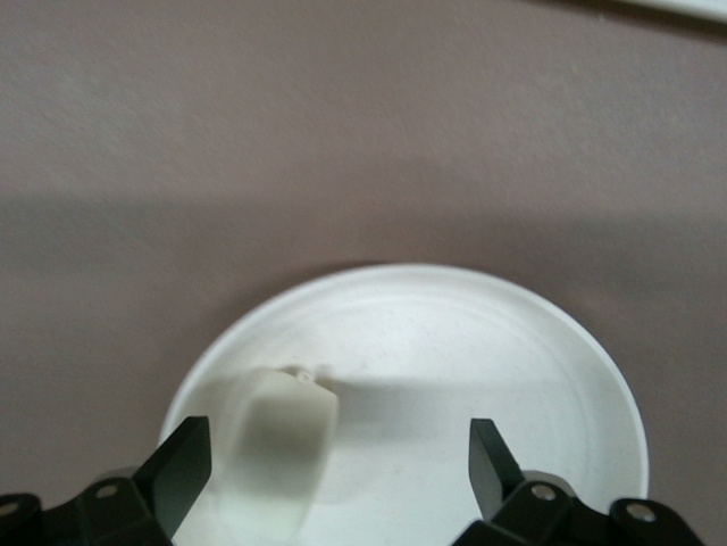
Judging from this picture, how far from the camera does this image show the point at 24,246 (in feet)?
0.580

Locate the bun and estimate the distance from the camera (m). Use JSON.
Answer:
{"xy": [284, 427], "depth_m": 0.169}

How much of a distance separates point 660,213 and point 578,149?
4.4 cm

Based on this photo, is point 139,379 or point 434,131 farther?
point 139,379

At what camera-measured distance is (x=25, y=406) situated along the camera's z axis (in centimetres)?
19.2

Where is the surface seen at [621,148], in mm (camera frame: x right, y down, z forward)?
(100, -51, 172)

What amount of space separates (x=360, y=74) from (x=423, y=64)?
0.078 ft

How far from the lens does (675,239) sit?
180mm

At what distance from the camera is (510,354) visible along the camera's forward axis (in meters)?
0.182

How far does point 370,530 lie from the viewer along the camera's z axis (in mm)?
205

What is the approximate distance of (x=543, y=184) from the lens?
175 millimetres

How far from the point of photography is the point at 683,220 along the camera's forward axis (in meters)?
0.178

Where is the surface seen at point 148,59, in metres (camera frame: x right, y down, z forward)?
(-0.081, -0.081, 0.162)

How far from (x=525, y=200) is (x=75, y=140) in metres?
0.177

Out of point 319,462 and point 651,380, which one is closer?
point 319,462

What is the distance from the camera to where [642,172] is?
0.571 ft

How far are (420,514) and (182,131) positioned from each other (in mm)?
195
